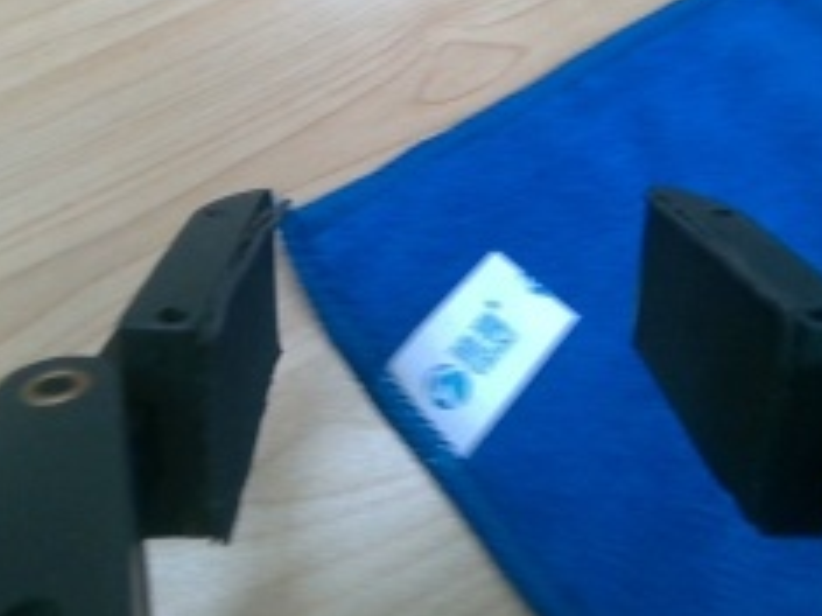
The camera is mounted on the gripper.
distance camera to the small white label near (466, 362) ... 14.3cm
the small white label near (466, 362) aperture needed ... 2.1cm
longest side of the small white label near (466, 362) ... 3.4cm
